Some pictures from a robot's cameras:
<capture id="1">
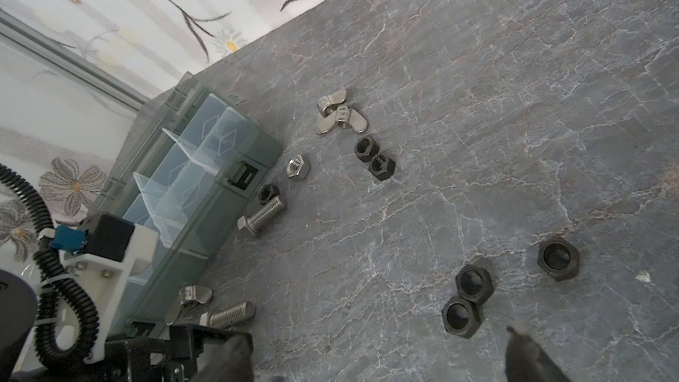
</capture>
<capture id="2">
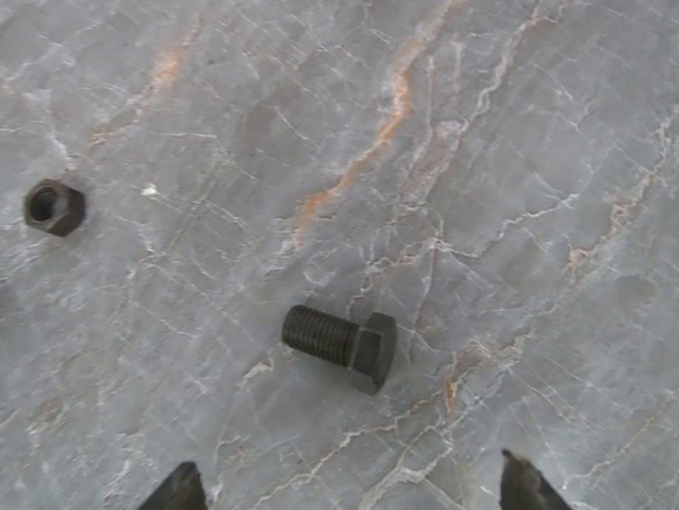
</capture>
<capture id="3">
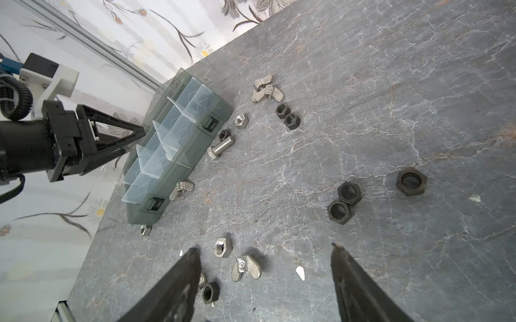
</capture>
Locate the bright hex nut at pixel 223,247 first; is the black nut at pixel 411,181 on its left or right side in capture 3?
right

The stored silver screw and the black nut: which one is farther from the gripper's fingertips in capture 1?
the stored silver screw

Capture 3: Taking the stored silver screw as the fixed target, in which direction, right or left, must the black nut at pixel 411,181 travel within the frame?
left

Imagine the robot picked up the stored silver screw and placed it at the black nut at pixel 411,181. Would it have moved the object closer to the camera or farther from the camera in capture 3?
closer

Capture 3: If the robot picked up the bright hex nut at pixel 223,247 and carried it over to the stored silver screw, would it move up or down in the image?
up

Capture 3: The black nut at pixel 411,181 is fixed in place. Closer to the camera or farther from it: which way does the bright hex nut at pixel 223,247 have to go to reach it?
closer

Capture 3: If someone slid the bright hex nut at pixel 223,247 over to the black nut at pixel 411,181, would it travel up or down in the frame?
up

